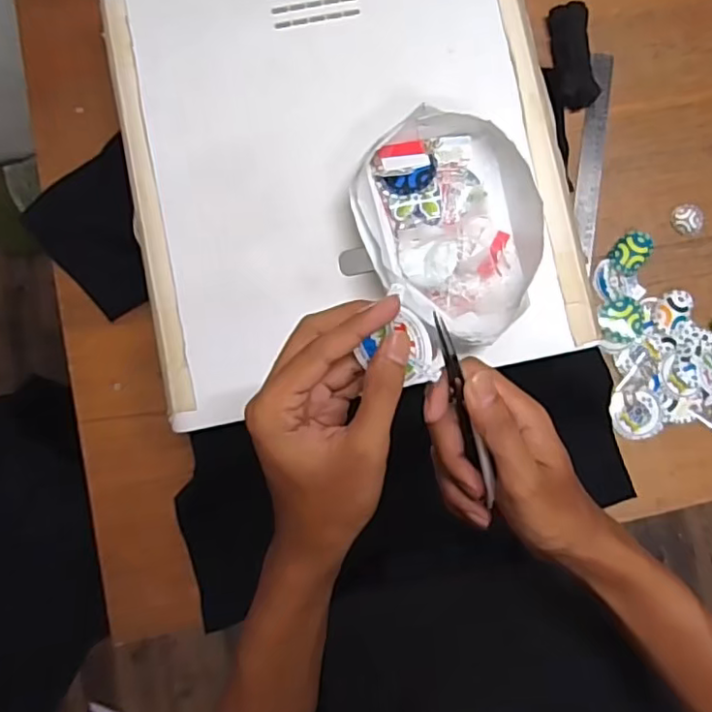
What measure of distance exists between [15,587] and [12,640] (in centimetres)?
7.9

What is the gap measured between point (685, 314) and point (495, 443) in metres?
0.487

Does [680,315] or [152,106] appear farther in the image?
[680,315]

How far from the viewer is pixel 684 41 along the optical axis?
0.718 metres

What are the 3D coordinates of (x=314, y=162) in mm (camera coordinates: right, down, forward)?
(-38, -182, 561)

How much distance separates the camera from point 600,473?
0.695 metres

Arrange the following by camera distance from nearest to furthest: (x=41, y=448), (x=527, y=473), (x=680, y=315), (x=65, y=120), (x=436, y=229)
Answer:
(x=527, y=473)
(x=436, y=229)
(x=680, y=315)
(x=65, y=120)
(x=41, y=448)

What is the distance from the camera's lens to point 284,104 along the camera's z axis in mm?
566

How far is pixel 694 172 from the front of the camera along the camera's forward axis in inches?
27.92

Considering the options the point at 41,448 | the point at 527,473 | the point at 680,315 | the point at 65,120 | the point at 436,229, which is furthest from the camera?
the point at 41,448

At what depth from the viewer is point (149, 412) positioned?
0.748 m

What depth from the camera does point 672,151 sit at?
712 millimetres

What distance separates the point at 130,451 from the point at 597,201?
2.069ft

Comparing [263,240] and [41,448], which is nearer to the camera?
[263,240]

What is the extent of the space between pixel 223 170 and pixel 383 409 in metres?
0.346

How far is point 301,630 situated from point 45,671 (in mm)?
887

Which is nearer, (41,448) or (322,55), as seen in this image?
(322,55)

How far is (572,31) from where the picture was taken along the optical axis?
70.0 cm

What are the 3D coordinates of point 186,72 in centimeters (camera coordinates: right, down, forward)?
(-15.9, -27.0, 57.2)

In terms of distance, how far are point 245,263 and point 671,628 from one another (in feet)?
1.427

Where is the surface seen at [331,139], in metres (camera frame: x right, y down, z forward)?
(-0.021, -0.203, 0.558)

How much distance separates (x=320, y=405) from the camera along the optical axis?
35.7 centimetres

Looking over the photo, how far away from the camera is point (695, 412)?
2.271ft
